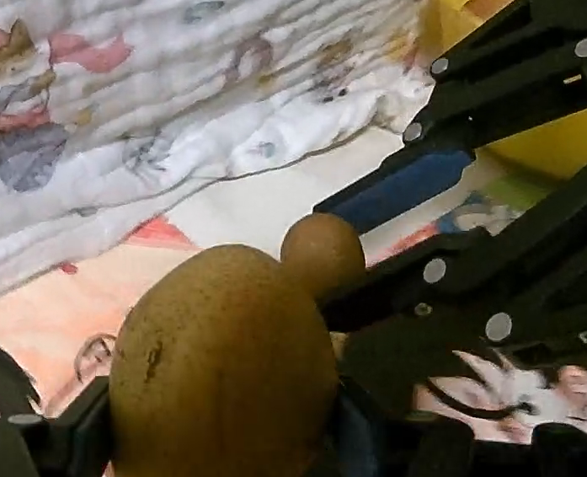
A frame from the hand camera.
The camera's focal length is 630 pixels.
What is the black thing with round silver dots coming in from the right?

It looks like a robotic gripper with two jaws.

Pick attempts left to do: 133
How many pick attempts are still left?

There are 133 pick attempts left.

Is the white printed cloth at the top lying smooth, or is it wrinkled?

The white printed cloth is wrinkled.

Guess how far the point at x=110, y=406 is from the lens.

Approx. 13.4 cm.

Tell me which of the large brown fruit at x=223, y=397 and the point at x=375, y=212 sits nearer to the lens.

The large brown fruit at x=223, y=397.

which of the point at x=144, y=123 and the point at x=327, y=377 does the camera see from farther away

The point at x=144, y=123.

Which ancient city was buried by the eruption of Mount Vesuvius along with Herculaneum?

Pompeii

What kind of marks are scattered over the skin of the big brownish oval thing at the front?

Speckles

